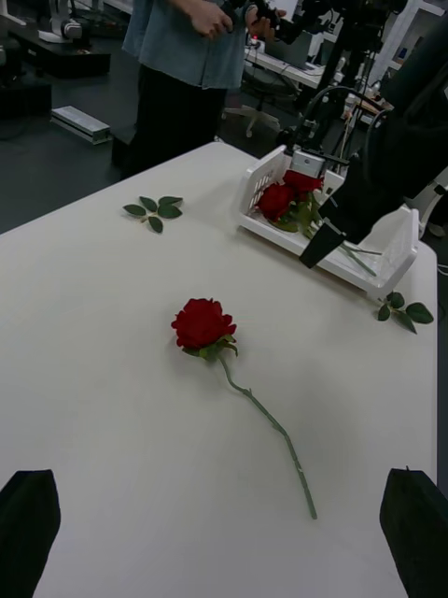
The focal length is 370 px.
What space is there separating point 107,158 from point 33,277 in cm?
212.8

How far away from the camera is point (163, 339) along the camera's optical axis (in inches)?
20.41

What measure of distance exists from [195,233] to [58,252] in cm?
26.4

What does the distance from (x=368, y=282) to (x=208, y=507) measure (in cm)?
50.9

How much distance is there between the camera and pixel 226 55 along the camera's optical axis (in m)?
1.23

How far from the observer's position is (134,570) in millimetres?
323

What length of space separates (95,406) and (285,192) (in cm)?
58.6

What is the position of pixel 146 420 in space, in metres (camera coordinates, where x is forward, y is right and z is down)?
(0.426, -0.088, 0.142)

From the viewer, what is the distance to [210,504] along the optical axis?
0.38 meters

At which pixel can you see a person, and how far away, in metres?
[182,56], 1.183 metres

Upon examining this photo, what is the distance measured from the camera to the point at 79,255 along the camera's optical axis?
592 millimetres

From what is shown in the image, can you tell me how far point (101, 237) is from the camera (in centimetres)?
64.0

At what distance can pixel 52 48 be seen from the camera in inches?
121.27

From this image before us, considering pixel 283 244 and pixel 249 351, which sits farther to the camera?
pixel 283 244

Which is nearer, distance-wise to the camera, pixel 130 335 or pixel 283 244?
pixel 130 335

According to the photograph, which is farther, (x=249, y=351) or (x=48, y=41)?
(x=48, y=41)

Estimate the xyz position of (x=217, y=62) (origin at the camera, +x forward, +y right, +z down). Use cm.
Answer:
(122.6, -1.7, -80.2)

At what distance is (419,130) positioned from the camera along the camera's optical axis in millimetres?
355
